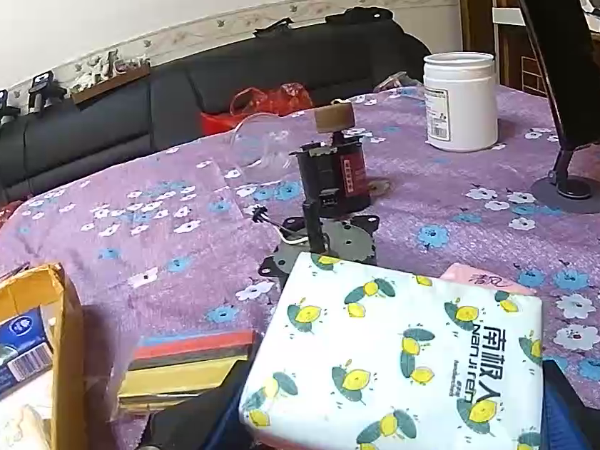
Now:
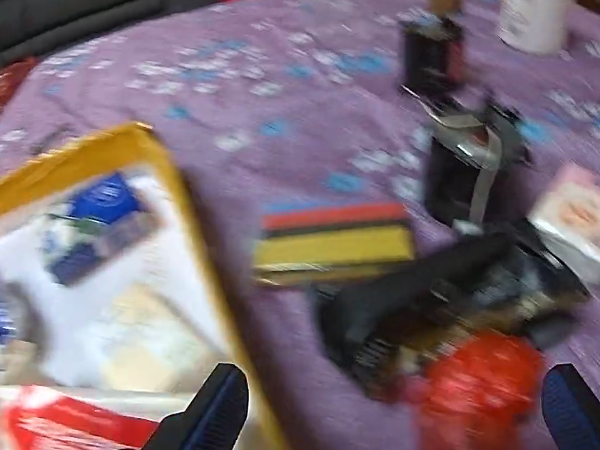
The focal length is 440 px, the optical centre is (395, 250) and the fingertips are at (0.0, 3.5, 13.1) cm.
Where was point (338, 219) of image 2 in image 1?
[187, 349]
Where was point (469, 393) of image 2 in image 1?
out of view
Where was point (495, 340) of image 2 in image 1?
out of view
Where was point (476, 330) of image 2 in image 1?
out of view
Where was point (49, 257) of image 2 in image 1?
out of view
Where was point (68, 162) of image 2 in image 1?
[0, 296]
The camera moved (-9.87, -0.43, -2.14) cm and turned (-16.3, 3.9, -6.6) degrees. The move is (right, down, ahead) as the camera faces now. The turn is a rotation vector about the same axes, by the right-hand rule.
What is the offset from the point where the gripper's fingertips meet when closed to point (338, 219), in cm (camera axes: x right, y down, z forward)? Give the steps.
Match in image 1: (187, 349)
Lens distortion: too large to triangulate
Depth by eye ≈ 23.7 cm
Right of the camera = (x − centre x) × depth / focal length = (338 − 395) × 23.7 / 440 = -3.1 cm
Down from the camera = (y − centre y) × depth / focal length = (219 − 250) × 23.7 / 440 = -1.7 cm
Offset = (right, down, depth) − fingertips = (-3.1, -1.7, 23.7) − (0.0, 3.5, 13.1) = (-3.1, -5.2, 10.6) cm
If I closed now, would that point be between the fingertips? no
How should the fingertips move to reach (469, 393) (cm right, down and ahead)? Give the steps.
Match in image 1: out of view, so can't triangulate
Depth by eye ≈ 16.1 cm
Right of the camera ≈ 2.8 cm
Down from the camera ≈ 5.5 cm
Offset = (right, down, depth) − fingertips = (2.8, 5.5, 16.1) − (0.0, 3.5, 13.1) = (2.8, 2.0, 3.0) cm
If I closed now, would that point be between the fingertips? no
